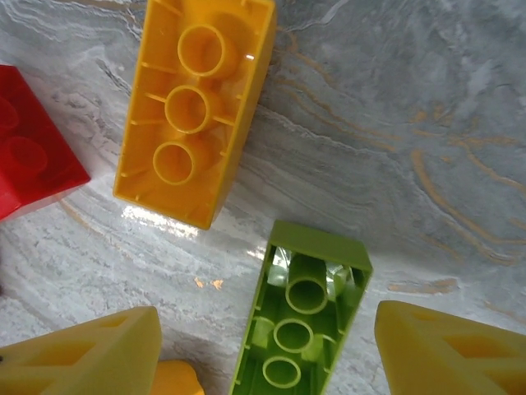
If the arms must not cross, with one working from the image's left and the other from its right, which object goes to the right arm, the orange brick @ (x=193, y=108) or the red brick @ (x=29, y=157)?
The orange brick
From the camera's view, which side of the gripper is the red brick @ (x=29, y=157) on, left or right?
Left
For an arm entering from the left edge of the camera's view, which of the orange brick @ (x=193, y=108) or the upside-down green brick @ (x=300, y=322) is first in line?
The orange brick
